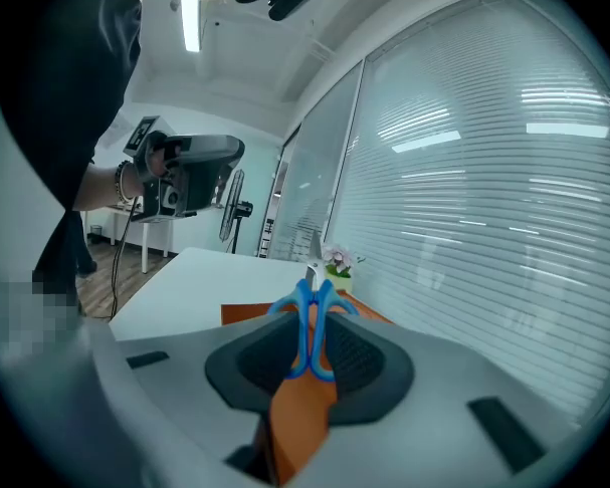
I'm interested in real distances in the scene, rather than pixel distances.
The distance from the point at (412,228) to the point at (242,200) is 91.5 inches.
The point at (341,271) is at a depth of 17.0 inches.
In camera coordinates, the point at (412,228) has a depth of 15.4 inches.
